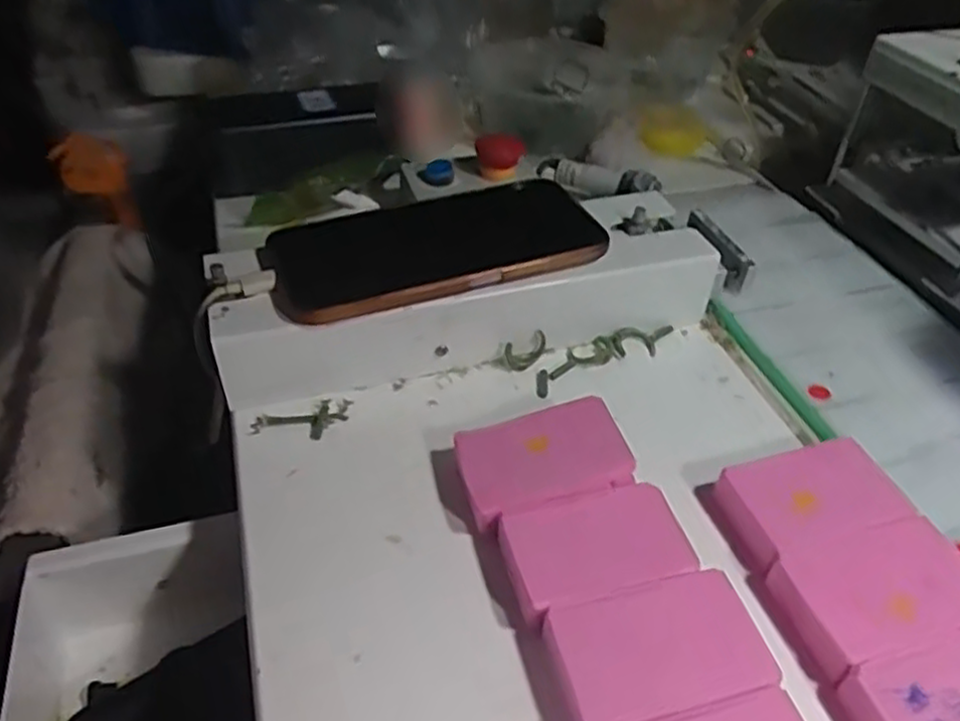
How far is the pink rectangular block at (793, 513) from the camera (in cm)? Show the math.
Endpoints: (724, 535), (887, 474)
True size ≈ 7.2 cm
Apparent size = √((887 − 724)² + (535 − 474)²) = 174 px
Focal length ≈ 750 px
Depth = focal length × true size / apparent size = 750 × 7.2 / 174 = 31.0 cm
